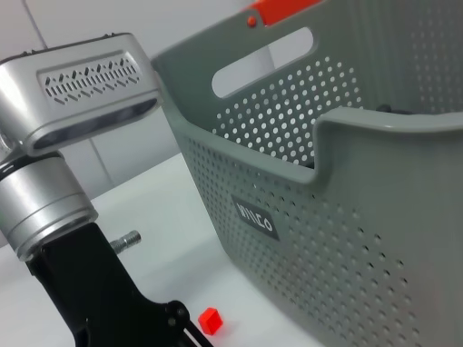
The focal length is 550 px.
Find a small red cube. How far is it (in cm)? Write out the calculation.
Pixel: (209, 318)
Edges: (201, 312), (219, 330)
Size in pixels = sqrt((219 - 201)^2 + (330 - 312)^2) = 25 px
True size ≈ 2.0 cm
Distance = focal length * true size / size in pixels = 550 * 2.0 / 25 = 44.0 cm
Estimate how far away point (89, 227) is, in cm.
32.0
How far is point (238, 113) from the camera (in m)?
0.502
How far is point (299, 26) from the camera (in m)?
0.500
